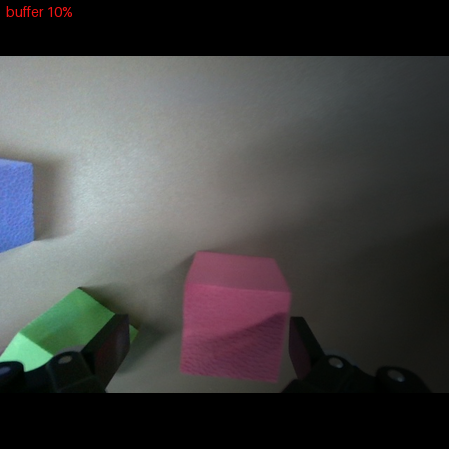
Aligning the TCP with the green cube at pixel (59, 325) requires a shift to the left.
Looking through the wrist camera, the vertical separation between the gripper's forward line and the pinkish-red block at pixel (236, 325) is 0.3 in up.
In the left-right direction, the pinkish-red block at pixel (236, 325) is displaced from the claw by 0.6 in to the right.
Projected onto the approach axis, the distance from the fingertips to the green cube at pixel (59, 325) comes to 0.5 in.
